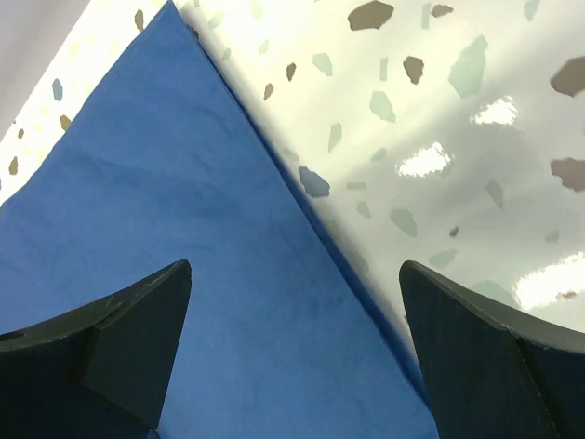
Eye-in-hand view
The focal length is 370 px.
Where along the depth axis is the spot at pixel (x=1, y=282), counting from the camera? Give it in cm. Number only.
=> 33.4
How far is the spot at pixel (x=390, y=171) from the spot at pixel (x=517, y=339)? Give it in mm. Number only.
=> 119
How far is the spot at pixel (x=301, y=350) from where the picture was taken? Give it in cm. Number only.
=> 20.9
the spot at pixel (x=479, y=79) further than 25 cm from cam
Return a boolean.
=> False
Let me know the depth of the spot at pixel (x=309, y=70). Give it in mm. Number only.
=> 188
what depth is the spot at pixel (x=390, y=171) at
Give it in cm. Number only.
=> 18.0
